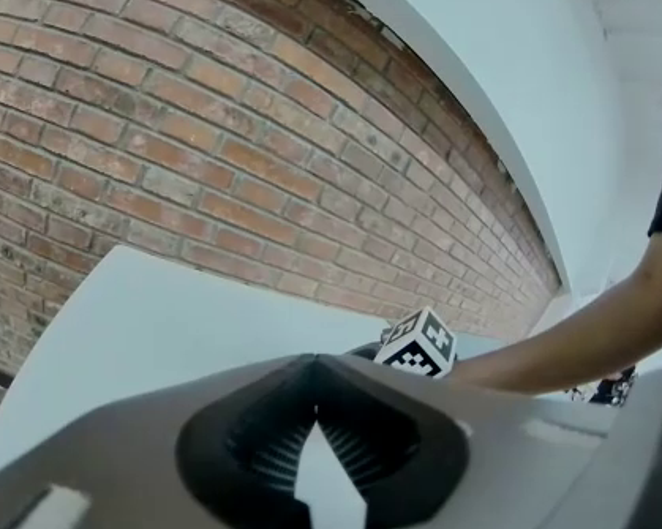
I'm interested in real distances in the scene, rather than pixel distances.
- dist pixel (221, 310) to pixel (141, 63): 0.494 m
- pixel (305, 199) depth (from camera): 0.519 m
- estimated depth of pixel (468, 232): 0.812 m
- depth of pixel (386, 198): 0.604 m
